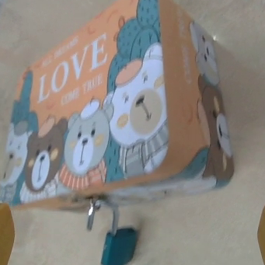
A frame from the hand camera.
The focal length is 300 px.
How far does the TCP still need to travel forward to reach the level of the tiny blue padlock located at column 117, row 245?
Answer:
roughly 8.0 cm
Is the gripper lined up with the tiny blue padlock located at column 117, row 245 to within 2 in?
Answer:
no
